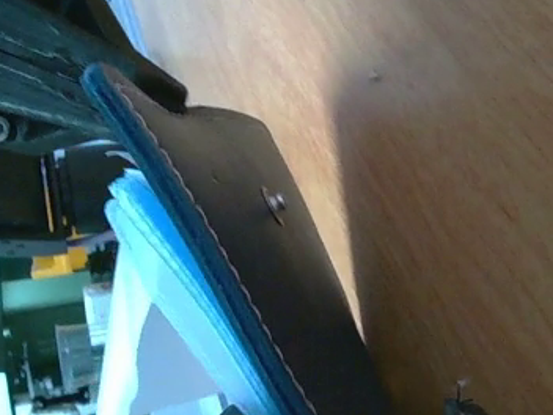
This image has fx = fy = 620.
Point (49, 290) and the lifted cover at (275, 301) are 366.9 centimetres apart.
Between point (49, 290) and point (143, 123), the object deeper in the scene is point (49, 290).
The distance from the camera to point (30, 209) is 40.5 centimetres.
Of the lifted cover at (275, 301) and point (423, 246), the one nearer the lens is the lifted cover at (275, 301).
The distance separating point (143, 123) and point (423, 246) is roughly 7.9 centimetres.
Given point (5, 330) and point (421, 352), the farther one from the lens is point (5, 330).
